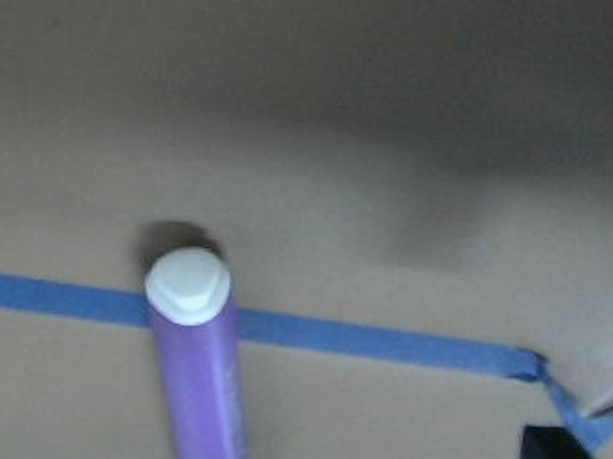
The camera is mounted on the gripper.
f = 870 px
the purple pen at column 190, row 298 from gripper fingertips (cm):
2.9
